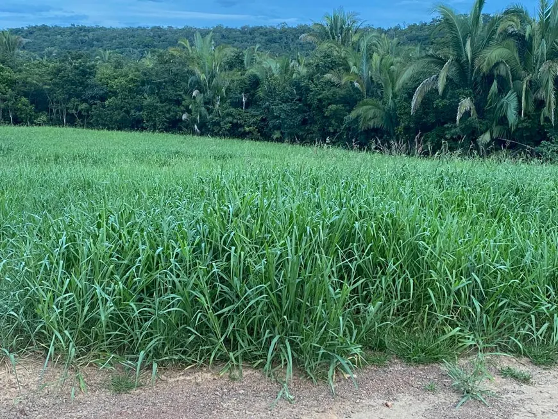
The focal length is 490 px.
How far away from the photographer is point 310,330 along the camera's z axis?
2.93m

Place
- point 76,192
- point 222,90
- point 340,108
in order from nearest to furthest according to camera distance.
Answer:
point 76,192 → point 340,108 → point 222,90

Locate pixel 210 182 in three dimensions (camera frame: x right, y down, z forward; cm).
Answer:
(-80, -31, 568)

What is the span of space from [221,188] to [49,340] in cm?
257

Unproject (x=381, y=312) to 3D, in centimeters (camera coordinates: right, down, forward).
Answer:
(67, 67, 320)

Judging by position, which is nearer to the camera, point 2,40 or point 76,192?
point 76,192

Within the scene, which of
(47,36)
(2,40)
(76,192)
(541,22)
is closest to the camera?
(76,192)

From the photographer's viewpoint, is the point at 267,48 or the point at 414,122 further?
the point at 267,48

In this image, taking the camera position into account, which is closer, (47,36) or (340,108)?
(340,108)

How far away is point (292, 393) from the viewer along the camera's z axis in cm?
268

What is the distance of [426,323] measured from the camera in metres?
3.29

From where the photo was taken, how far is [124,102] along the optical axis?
3191 centimetres

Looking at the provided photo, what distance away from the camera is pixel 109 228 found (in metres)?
3.63

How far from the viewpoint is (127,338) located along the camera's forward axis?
2988 mm

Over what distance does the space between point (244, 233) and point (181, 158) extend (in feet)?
31.3

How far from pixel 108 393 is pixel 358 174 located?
190 inches

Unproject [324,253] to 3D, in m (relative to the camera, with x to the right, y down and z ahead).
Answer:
(0.31, 0.30, 3.35)

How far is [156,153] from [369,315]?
12842 mm

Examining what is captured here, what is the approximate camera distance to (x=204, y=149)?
56.3 ft

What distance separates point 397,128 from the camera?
2086 cm

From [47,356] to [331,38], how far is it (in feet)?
103

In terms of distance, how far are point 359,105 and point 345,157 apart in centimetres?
1104

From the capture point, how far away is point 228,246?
342cm
